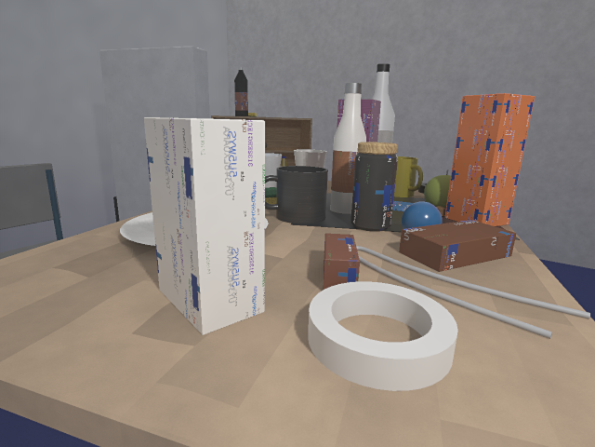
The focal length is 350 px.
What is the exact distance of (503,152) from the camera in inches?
22.04

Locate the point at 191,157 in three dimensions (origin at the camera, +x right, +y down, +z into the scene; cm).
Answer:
(-7.3, -4.5, 24.1)

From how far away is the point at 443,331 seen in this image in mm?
250

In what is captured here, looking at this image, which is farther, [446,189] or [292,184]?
[446,189]

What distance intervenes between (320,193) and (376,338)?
1.104 ft

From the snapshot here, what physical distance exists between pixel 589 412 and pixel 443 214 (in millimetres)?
473

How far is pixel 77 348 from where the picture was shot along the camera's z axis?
0.26m

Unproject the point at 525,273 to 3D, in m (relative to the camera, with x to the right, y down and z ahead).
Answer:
(0.270, 0.059, 0.415)

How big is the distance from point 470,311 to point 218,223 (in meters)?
0.24

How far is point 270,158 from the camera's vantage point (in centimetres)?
80.8

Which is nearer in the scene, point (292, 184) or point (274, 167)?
point (292, 184)

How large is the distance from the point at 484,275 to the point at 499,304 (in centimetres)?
7.1

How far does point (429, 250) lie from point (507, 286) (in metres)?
0.09

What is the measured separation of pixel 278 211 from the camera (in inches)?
23.84

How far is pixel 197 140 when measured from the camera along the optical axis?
0.782ft

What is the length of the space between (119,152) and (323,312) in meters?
1.76

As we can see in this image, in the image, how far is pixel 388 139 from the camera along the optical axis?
85.4 centimetres

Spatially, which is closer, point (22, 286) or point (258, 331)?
point (258, 331)

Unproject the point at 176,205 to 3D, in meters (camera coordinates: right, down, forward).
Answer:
(-0.096, -0.014, 0.277)

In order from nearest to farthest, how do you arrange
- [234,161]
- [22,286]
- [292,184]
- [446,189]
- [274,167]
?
1. [234,161]
2. [22,286]
3. [292,184]
4. [446,189]
5. [274,167]

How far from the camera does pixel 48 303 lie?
320 mm

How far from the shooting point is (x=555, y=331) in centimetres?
29.7

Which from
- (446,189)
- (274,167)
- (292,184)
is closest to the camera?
(292,184)
